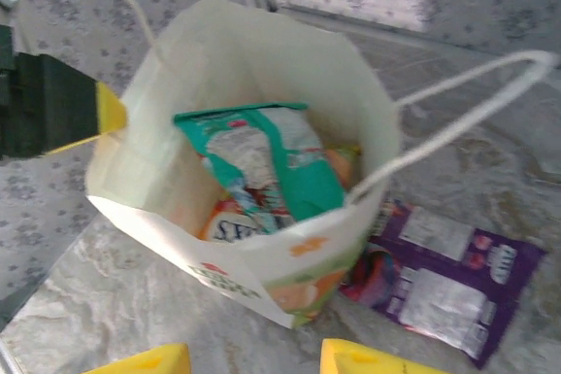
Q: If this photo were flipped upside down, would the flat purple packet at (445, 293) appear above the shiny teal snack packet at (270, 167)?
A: Yes.
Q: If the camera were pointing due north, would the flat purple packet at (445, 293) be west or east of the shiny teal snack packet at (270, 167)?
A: East.
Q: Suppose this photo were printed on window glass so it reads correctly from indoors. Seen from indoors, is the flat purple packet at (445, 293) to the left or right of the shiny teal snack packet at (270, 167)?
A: Right.
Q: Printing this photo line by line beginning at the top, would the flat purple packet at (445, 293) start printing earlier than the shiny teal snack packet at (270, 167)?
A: No.
